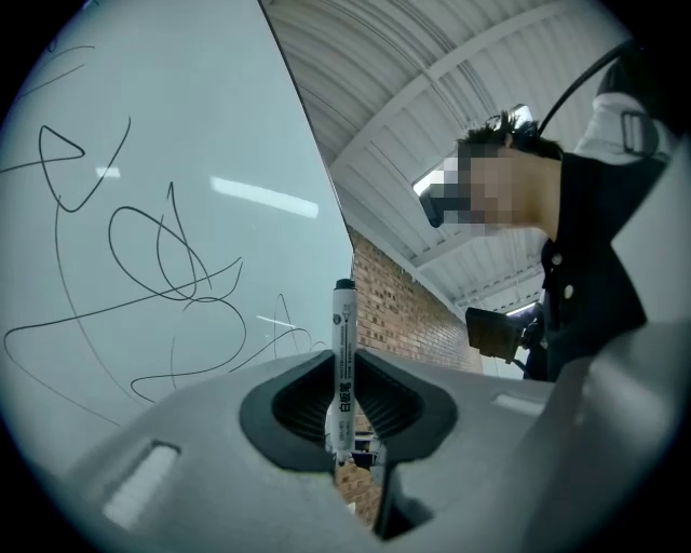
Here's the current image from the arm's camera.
Prompt: How far into the scene is the white marker at (342, 368), counting from the camera? Answer in a sentence.
Response: The photo places the white marker at (342, 368) at a depth of 0.3 ft.

Prompt: For this image, determine the depth of the spot at (390, 134). Answer in a sentence.
Response: The distance between the lens and the spot at (390, 134) is 3.8 ft.

Prompt: Where along the depth axis is the spot at (403, 336), counting from the camera? Answer in a sentence.
Response: Measured from the camera, the spot at (403, 336) is 4.8 ft away.

Prompt: How much extra distance from the camera does the spot at (471, 271) have compared with the spot at (325, 208)? Answer in a sentence.
Response: Relative to the spot at (325, 208), the spot at (471, 271) is further back by 6.3 ft.

Prompt: Depth reading at the spot at (462, 282)? Tell me briefly.
Response: The scene depth at the spot at (462, 282) is 8.5 ft.

